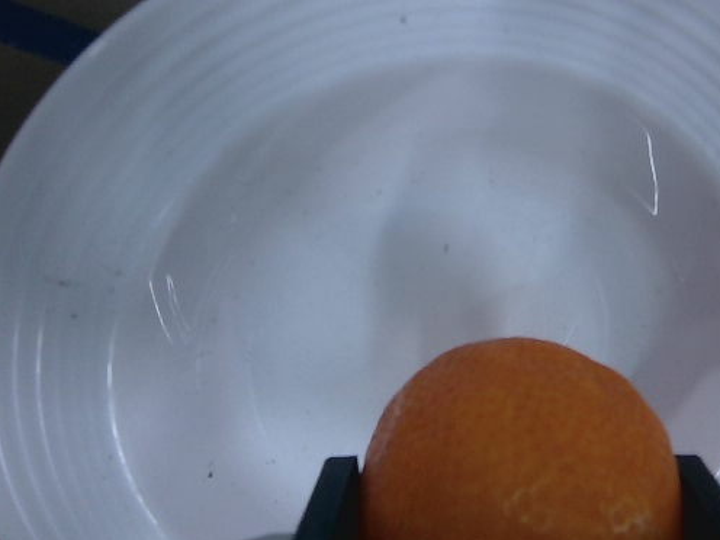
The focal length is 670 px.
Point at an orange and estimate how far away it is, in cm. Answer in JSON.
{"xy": [520, 472], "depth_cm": 11.9}
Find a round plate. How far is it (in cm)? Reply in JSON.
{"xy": [401, 134], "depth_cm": 15.3}
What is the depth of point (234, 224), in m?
0.153
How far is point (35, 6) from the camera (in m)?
0.151
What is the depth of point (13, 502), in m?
0.151
